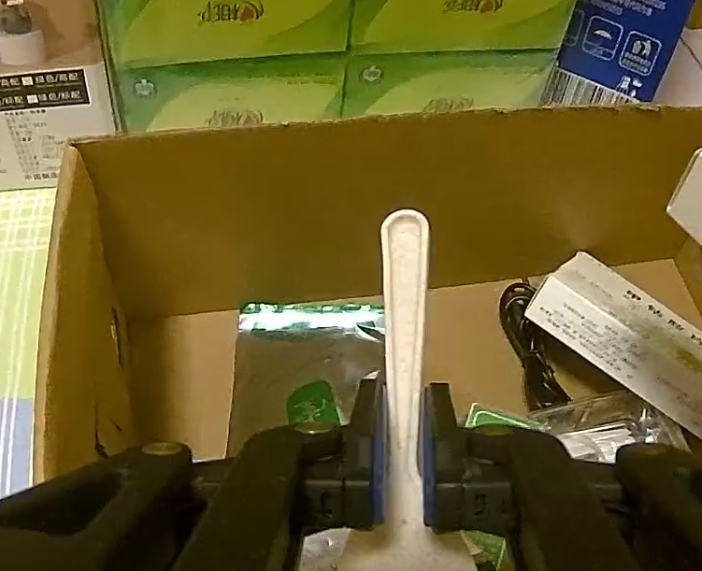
How far into the scene is the open cardboard box seen at (329, 195), counting from the camera? Answer in a sentence. That's 300 millimeters.
Depth estimate for point (179, 15), please. Tell me briefly. Somewhere near 326 millimeters.
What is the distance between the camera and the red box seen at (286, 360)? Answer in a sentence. No red box in view, so I can't say.
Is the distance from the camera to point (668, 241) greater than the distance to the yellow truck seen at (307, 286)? I don't see a yellow truck.
